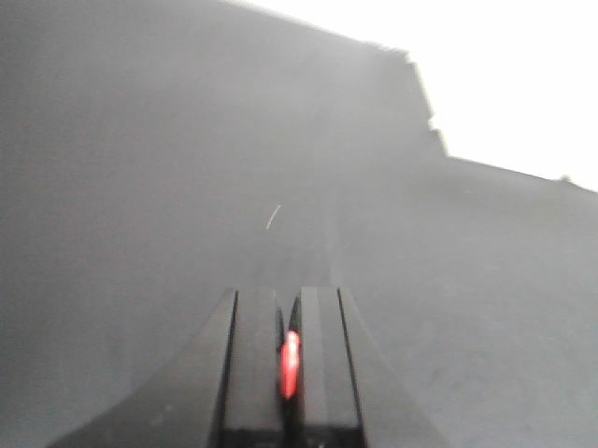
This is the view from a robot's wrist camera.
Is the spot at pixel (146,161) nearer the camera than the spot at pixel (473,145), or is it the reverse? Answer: the spot at pixel (146,161)
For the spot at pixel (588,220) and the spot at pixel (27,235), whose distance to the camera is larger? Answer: the spot at pixel (588,220)
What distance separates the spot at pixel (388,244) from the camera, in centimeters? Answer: 39.2 cm
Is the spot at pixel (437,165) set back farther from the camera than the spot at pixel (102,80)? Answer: yes
